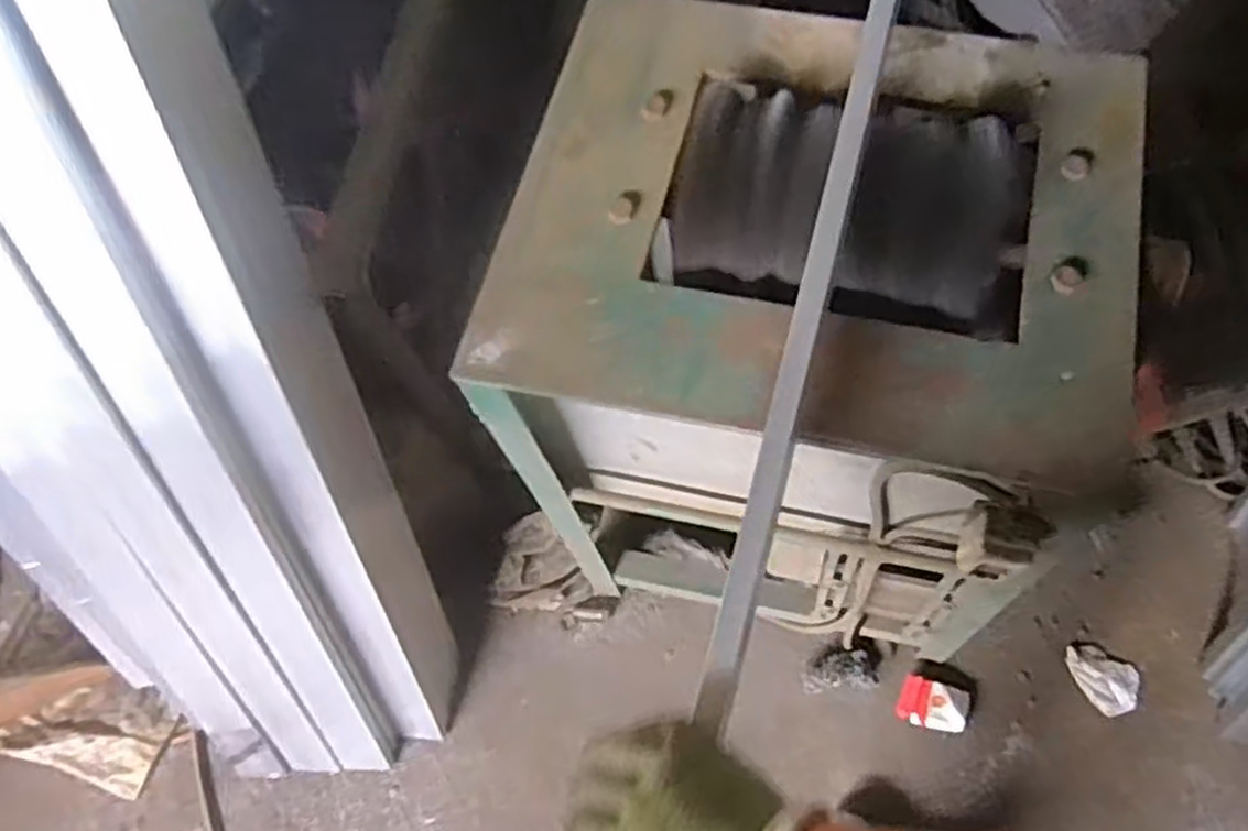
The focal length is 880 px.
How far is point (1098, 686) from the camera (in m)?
1.40
